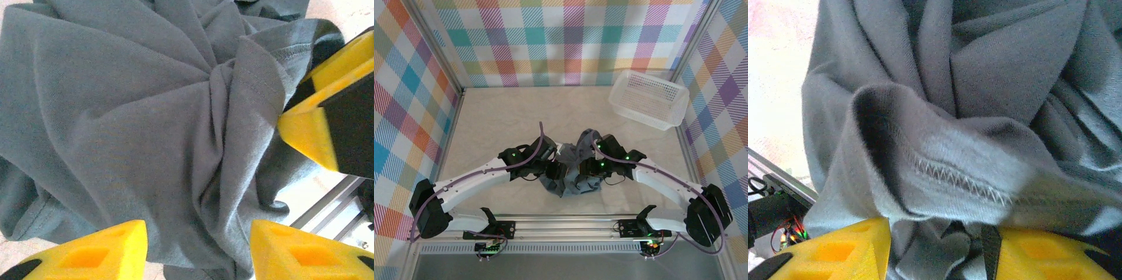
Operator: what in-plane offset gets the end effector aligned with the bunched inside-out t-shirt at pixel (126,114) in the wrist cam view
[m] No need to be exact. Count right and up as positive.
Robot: [-0.04, +0.03]
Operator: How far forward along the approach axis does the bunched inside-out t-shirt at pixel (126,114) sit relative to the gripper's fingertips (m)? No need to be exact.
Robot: 0.06
